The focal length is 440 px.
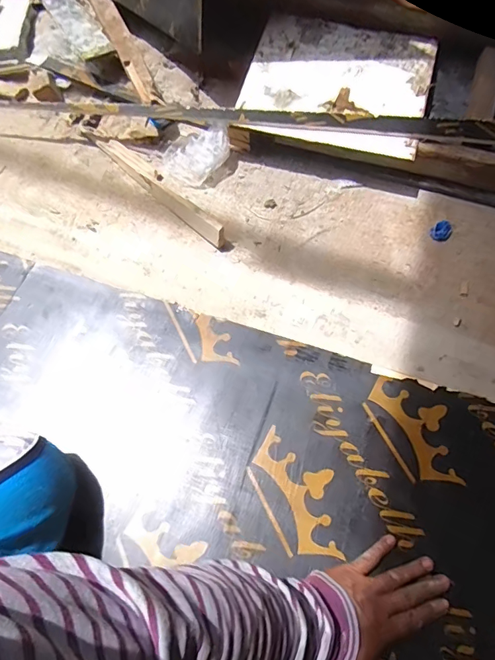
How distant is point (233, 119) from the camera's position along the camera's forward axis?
0.821 metres

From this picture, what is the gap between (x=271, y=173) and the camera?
2.862 feet

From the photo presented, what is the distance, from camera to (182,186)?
33.68 inches

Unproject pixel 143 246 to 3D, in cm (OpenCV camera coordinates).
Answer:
(-19.0, -15.2, 79.3)

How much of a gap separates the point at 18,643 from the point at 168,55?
111.6 cm

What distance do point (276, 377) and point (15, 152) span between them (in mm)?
746

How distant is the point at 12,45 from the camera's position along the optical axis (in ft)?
3.266

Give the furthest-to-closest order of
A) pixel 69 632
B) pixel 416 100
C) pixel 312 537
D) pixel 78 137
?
pixel 78 137
pixel 416 100
pixel 312 537
pixel 69 632

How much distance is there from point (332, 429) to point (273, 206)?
44.8 centimetres

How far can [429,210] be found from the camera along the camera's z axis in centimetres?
82.6

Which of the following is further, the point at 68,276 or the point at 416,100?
the point at 416,100

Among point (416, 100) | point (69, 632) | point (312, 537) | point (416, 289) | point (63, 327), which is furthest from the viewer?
point (416, 100)

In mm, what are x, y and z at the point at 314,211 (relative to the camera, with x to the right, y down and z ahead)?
(127, -225, 827)

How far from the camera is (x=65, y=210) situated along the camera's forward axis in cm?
82.5

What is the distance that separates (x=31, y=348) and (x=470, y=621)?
661 millimetres

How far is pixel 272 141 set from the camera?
86.0cm

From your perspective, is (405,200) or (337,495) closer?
(337,495)

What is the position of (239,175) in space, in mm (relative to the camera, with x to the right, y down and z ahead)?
(-16, -307, 867)

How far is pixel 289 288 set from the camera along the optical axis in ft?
2.466

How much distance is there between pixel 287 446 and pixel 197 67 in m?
0.843

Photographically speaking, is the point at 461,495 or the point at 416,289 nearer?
the point at 461,495

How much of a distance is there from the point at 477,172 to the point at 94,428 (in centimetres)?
77.6

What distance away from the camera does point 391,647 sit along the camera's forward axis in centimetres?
46.1
